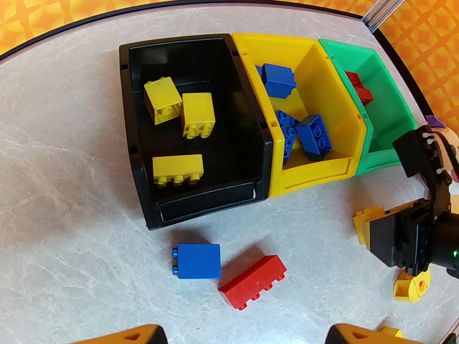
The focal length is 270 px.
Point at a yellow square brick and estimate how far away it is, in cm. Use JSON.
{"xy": [197, 117], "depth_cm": 26.3}
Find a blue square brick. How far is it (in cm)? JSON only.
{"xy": [279, 82], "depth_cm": 30.5}
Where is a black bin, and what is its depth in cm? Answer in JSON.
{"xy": [236, 153], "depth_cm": 29.1}
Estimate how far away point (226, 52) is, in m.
0.249
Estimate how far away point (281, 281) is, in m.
0.283
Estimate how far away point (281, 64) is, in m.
0.316
